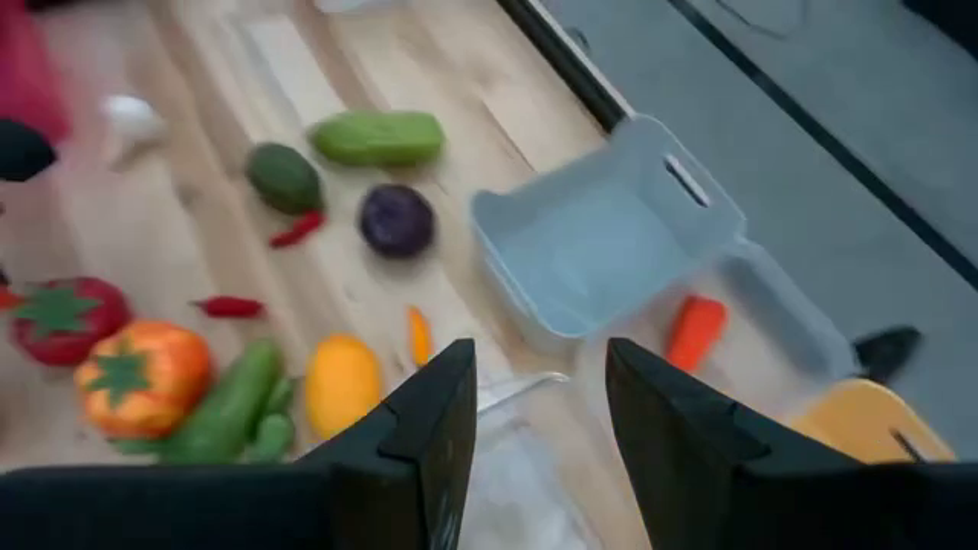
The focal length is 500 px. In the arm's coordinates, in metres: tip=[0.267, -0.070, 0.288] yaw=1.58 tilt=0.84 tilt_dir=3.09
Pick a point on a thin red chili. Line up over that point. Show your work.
Thin red chili: at (310, 222)
Where the gripper would land: (484, 480)
Error right in the image ≈ -0.158 m
Error up in the image ≈ 0.209 m
Image right, in the arm's axes = (cos(yaw), sin(yaw)) = (cos(1.58), sin(1.58)) = (-0.009, 1.000)
Image up, in the arm's axes = (-sin(yaw), cos(yaw)) = (-1.000, -0.009)
Move = error right × image right + error up × image up = -0.158 × (-0.009, 1.000) + 0.209 × (-1.000, -0.009) = (-0.208, -0.160) m
Goal = tip + move = (0.267, -0.070) + (-0.208, -0.160) = (0.059, -0.230) m
Distance to move = √((-0.208)² + (-0.160)²) = 0.262 m
Lined up before the move (within 0.02 m)? 0.262 ≥ 0.02, so no
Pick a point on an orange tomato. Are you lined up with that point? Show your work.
Orange tomato: at (144, 373)
Where the gripper would land: (484, 480)
Error right in the image ≈ -0.228 m
Error up in the image ≈ 0.057 m
Image right, in the arm's axes = (cos(yaw), sin(yaw)) = (cos(1.58), sin(1.58)) = (-0.009, 1.000)
Image up, in the arm's axes = (-sin(yaw), cos(yaw)) = (-1.000, -0.009)
Move = error right × image right + error up × image up = -0.228 × (-0.009, 1.000) + 0.057 × (-1.000, -0.009) = (-0.055, -0.229) m
Goal = tip + move = (0.267, -0.070) + (-0.055, -0.229) = (0.212, -0.299) m
Distance to move = √((-0.055)² + (-0.229)²) = 0.236 m
Lined up (within 0.02 m)? 0.236 ≥ 0.02, so no
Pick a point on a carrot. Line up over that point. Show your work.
Carrot: at (697, 327)
Where the gripper would land: (484, 480)
Error right in the image ≈ 0.169 m
Error up in the image ≈ 0.115 m
Image right, in the arm's axes = (cos(yaw), sin(yaw)) = (cos(1.58), sin(1.58)) = (-0.009, 1.000)
Image up, in the arm's axes = (-sin(yaw), cos(yaw)) = (-1.000, -0.009)
Move = error right × image right + error up × image up = 0.169 × (-0.009, 1.000) + 0.115 × (-1.000, -0.009) = (-0.117, 0.168) m
Goal = tip + move = (0.267, -0.070) + (-0.117, 0.168) = (0.150, 0.098) m
Distance to move = √((-0.117)² + 0.168²) = 0.205 m
Lined up before the move (within 0.02 m)? 0.205 ≥ 0.02, so no
